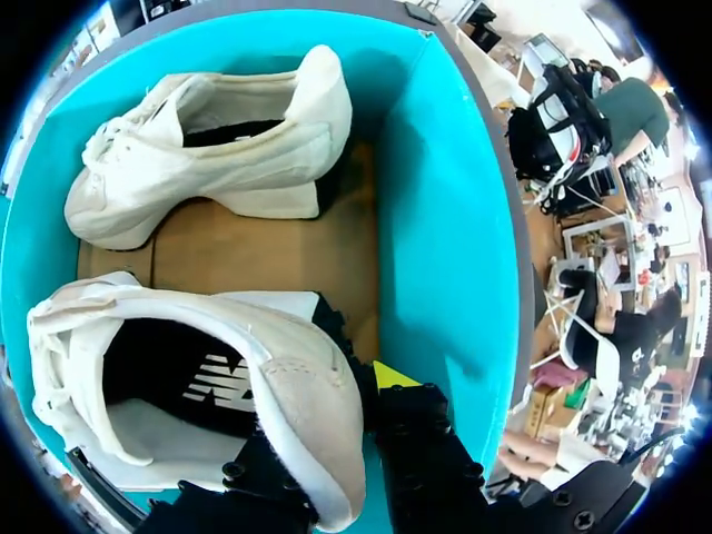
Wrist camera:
Camera distance of the spot at pixel (x=387, y=292), in cm? Digits only. 18.4
Is the spot at pixel (x=455, y=209) at less than 20 centimetres from the camera? Yep.
Which is closer: the spot at pixel (x=522, y=359), the spot at pixel (x=346, y=112)? spot at pixel (x=346, y=112)
So which is further, the spot at pixel (x=243, y=198) or the spot at pixel (x=494, y=156)? spot at pixel (x=243, y=198)
If I'm looking through this camera, how far away is the spot at pixel (x=396, y=314), in cm? Digits only. 16.6
In three-dimensional space, how far apart are the spot at pixel (x=494, y=156) and the spot at pixel (x=387, y=292), in cm? Digits only. 12.9
Distance from the spot at pixel (x=522, y=359) to the spot at pixel (x=396, y=314), in cm? Digits only. 23.4
